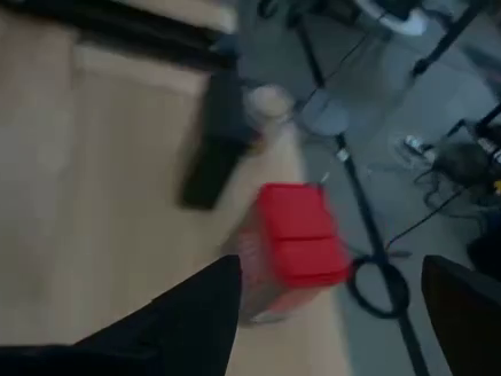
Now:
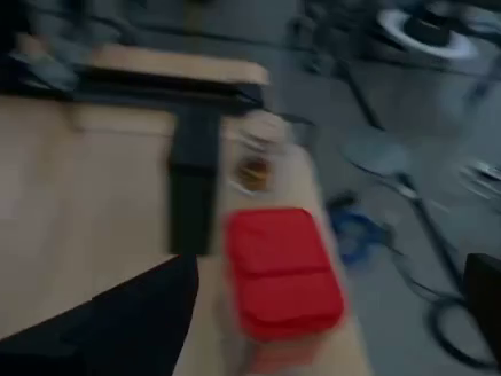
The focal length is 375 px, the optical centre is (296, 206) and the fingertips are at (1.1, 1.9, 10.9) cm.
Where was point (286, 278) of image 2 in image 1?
[305, 243]
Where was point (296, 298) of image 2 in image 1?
[312, 259]
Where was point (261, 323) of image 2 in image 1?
[289, 276]
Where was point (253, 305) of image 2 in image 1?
[283, 262]
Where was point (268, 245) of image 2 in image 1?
[291, 216]
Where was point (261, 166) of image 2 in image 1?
[258, 136]
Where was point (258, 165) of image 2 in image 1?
[256, 135]
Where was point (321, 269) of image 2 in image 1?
[328, 237]
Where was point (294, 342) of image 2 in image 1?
[306, 291]
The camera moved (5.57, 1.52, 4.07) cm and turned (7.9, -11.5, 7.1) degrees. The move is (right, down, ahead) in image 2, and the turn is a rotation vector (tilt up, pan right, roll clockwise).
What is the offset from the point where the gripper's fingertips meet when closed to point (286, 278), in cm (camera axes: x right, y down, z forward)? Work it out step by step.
Match in image 1: (305, 243)
Lens distortion: small
Corrected for the turn = (305, 243) rotated by (-7.9, 11.5, -7.1) degrees = (391, 292)
Parallax in x = 391 - 286 = 105 px
Pixels from centre = 391 - 296 = 95 px
Depth = (focal length · move right - pixels from centre · move ahead) / parallax = (375 · 5.57 - 95 · 4.07) / 105 = (2088.75 - 386.65) / 105 = 1702.1 / 105 = 16.2 cm
Right of the camera = (x - centre x) · depth / focal length = (286 - 296) · 16.2 / 375 = -0.4 cm
Down from the camera = (y - centre y) · depth / focal length = (278 - 206) · 16.2 / 375 = 3.1 cm
Offset = (right, down, depth) - fingertips = (-0.4, 3.1, 16.2) - (1.1, 1.9, 10.9) = (-1.5, 1.2, 5.3) cm
Between the fingers? no
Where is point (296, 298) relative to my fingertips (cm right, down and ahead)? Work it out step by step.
Match in image 1: (312, 259)
Lens distortion: small
Corrected for the turn = (312, 259) rotated by (-7.9, 11.5, -7.1) degrees = (401, 308)
Parallax in x = 401 - 296 = 105 px
Pixels from centre = 401 - 296 = 105 px
Depth = (focal length · move right - pixels from centre · move ahead) / parallax = (375 · 5.57 - 105 · 4.07) / 105 = (2088.75 - 427.35) / 105 = 1661.4 / 105 = 15.8 cm
Right of the camera = (x - centre x) · depth / focal length = (296 - 296) · 15.8 / 375 = 0.0 cm
Down from the camera = (y - centre y) · depth / focal length = (298 - 206) · 15.8 / 375 = 3.9 cm
Offset = (right, down, depth) - fingertips = (0.0, 3.9, 15.8) - (1.1, 1.9, 10.9) = (-1.1, 2.0, 4.9) cm
Between the fingers? no
